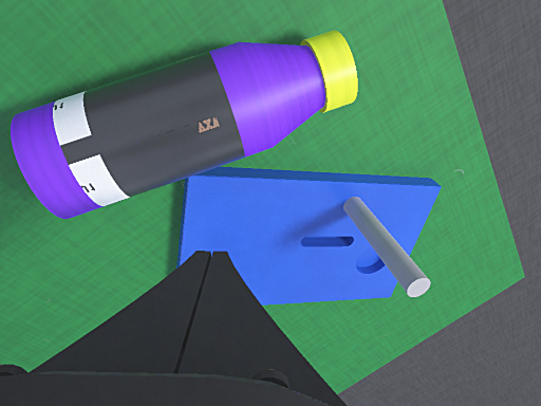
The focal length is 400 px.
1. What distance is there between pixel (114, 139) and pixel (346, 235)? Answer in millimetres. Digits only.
144
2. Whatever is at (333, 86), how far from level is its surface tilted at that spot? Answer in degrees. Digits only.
1
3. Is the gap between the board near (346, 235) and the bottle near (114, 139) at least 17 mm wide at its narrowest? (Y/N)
N
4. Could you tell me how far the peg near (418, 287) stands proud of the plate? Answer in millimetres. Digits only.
66
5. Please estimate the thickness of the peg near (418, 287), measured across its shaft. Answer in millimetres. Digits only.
11
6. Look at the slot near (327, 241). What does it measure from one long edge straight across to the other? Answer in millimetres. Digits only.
8
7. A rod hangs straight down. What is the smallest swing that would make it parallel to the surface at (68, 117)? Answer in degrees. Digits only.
31
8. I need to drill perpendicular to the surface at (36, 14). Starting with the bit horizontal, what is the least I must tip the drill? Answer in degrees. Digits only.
90
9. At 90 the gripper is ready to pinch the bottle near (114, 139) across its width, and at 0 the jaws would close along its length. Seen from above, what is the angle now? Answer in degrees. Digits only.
14
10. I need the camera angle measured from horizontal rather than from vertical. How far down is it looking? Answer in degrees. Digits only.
54
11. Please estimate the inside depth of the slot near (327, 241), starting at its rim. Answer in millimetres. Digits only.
9
